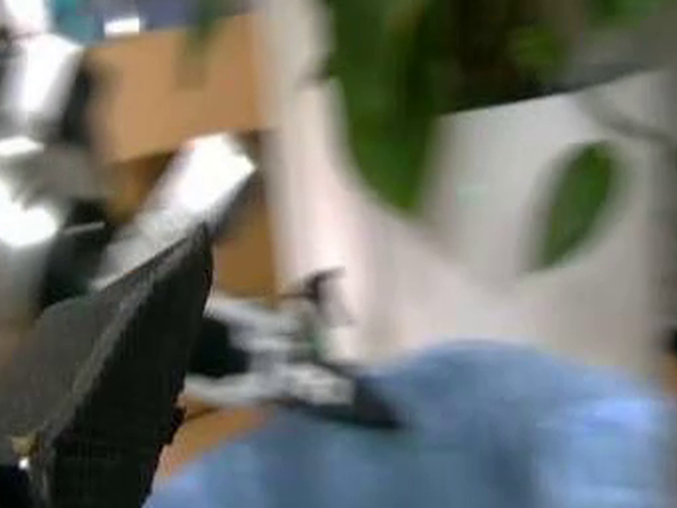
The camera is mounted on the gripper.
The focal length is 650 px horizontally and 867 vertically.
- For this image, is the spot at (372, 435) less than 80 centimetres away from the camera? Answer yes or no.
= yes
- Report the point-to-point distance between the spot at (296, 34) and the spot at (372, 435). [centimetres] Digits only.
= 82.3
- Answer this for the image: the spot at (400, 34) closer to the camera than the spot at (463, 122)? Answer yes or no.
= yes
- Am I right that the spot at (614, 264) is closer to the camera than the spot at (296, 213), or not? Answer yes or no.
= yes
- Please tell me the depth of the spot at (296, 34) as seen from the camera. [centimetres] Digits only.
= 108.6
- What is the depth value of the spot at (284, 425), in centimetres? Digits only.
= 34.7
